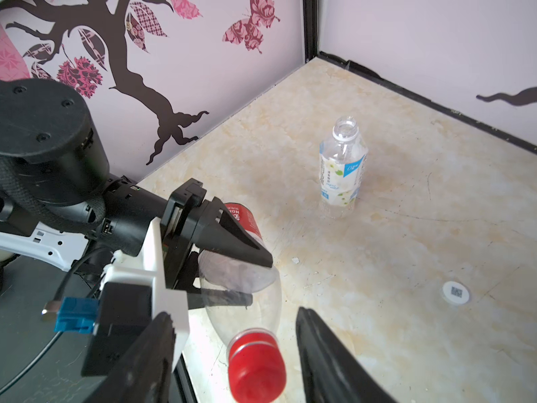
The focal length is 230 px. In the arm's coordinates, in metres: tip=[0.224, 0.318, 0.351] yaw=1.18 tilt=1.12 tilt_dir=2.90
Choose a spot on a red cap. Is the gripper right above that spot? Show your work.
Red cap: at (257, 367)
Where the gripper would land: (257, 336)
Error right in the picture ≈ 0.000 m
Error up in the picture ≈ -0.013 m
Picture right, in the arm's axes = (cos(yaw), sin(yaw)) = (cos(1.18), sin(1.18)) = (0.381, 0.925)
Picture up, in the arm's axes = (-sin(yaw), cos(yaw)) = (-0.925, 0.381)
Move = error right × picture right + error up × picture up = 0.000 × (0.381, 0.925) + (-0.013) × (-0.925, 0.381) = (0.012, -0.005) m
Target = tip + move = (0.224, 0.318) + (0.012, -0.005) = (0.236, 0.313) m
Distance to move = √(0.012² + (-0.005)²) = 0.013 m
Lined up (within 0.02 m)? 0.013 < 0.02, so yes
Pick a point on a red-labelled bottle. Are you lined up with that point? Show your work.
Red-labelled bottle: at (248, 342)
Where the gripper would land: (257, 336)
Error right in the picture ≈ -0.006 m
Error up in the picture ≈ -0.002 m
Picture right, in the arm's axes = (cos(yaw), sin(yaw)) = (cos(1.18), sin(1.18)) = (0.381, 0.925)
Picture up, in the arm's axes = (-sin(yaw), cos(yaw)) = (-0.925, 0.381)
Move = error right × picture right + error up × picture up = -0.006 × (0.381, 0.925) + (-0.002) × (-0.925, 0.381) = (0.000, -0.006) m
Target = tip + move = (0.224, 0.318) + (0.000, -0.006) = (0.224, 0.312) m
Distance to move = √(0.000² + (-0.006)²) = 0.006 m
Lined up (within 0.02 m)? 0.006 < 0.02, so yes
